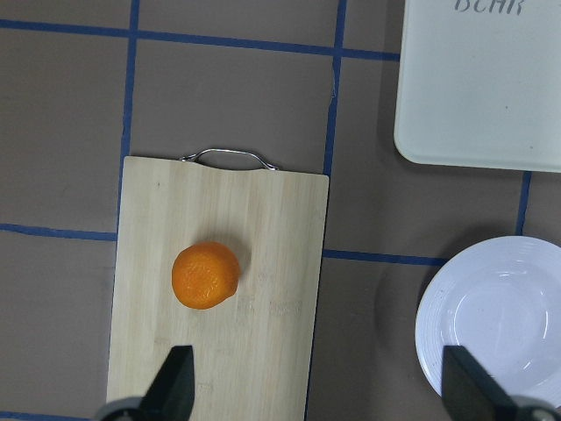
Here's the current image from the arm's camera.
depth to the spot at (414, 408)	50.6 centimeters
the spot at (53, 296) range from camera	50.0 centimeters
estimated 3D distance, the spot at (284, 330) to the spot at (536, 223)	33.3 centimeters
